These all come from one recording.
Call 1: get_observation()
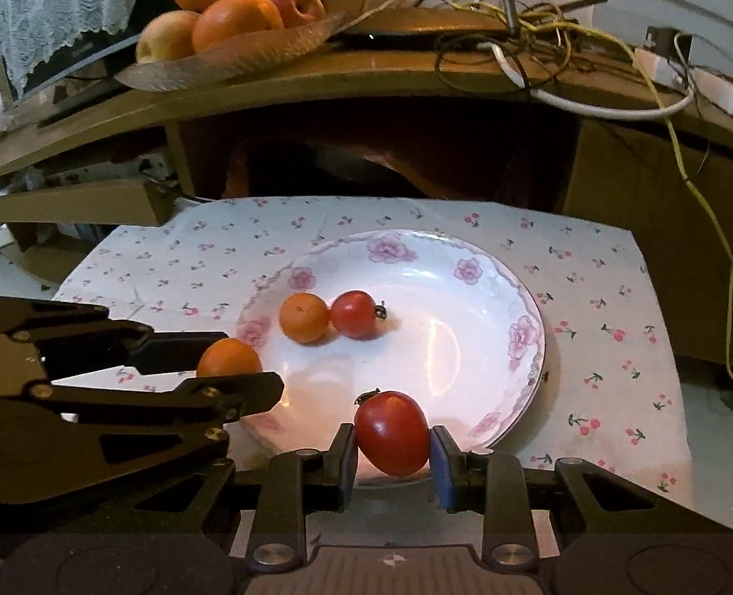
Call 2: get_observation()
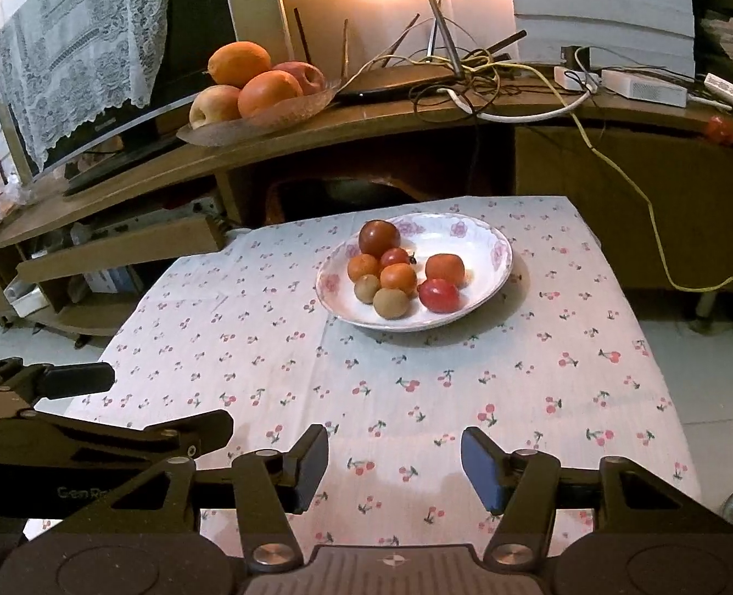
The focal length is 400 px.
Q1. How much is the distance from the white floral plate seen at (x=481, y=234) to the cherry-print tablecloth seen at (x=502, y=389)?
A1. 17.7 centimeters

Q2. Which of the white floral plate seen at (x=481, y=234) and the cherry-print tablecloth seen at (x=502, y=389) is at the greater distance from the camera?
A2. the white floral plate

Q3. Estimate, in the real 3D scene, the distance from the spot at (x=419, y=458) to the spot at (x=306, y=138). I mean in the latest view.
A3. 40.3 centimeters

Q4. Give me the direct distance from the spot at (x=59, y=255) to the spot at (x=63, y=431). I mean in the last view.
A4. 79.5 centimeters

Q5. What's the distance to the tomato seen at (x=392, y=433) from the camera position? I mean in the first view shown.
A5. 13.8 centimeters

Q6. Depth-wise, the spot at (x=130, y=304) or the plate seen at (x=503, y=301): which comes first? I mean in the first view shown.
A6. the plate seen at (x=503, y=301)

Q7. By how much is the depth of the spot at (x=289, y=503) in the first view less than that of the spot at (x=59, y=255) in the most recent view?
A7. 60.6 centimeters

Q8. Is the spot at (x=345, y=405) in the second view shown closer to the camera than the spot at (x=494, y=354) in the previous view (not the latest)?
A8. nope

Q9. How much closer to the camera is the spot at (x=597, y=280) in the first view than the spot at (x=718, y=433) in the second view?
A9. 14.4 centimeters

